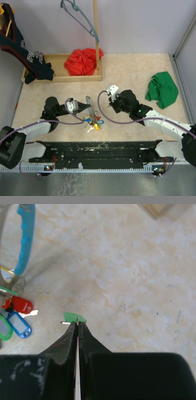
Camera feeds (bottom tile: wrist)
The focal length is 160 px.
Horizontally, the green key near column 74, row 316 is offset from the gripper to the left.
